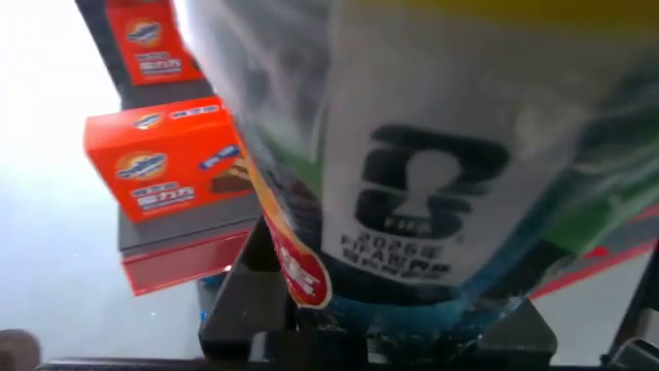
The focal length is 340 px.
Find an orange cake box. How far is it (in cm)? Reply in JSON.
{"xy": [163, 149], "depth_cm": 27.1}
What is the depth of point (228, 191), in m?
0.331
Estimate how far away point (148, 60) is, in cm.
41.1
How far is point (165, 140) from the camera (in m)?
0.266
